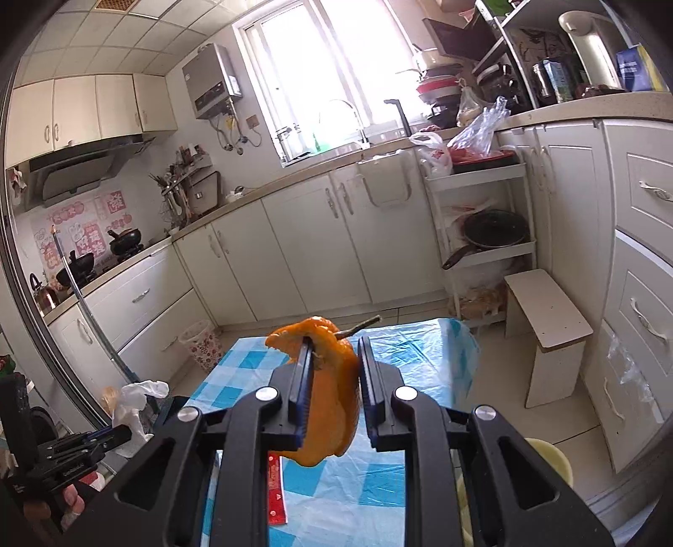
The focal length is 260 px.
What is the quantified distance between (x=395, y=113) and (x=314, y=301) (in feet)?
4.069

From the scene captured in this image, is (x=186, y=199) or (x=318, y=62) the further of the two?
(x=186, y=199)

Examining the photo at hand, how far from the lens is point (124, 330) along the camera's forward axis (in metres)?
1.006

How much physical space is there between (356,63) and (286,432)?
1.853m

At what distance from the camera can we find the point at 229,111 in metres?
1.389

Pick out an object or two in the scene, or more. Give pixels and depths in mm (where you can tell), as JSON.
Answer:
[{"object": "white stool", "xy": [547, 328], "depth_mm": 479}, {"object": "yellow-green bowl", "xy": [551, 463]}, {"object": "orange peel", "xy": [332, 404], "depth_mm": 98}, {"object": "red wrapper", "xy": [276, 497], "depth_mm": 224}]

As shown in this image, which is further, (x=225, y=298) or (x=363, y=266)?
(x=225, y=298)

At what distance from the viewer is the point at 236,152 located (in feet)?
5.214

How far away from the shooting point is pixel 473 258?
79.1 centimetres

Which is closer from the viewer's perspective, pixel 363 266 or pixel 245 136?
pixel 363 266

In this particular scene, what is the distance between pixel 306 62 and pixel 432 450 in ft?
6.479

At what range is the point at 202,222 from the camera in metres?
1.298

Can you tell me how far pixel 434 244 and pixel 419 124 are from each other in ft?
2.513

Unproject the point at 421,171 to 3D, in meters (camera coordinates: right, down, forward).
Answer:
(0.337, -0.439, 0.924)

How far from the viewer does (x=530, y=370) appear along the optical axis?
0.648 meters

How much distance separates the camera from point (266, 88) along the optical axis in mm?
1408

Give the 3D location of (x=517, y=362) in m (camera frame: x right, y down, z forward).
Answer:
(0.623, 0.278, 0.702)

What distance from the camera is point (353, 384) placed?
0.103 meters
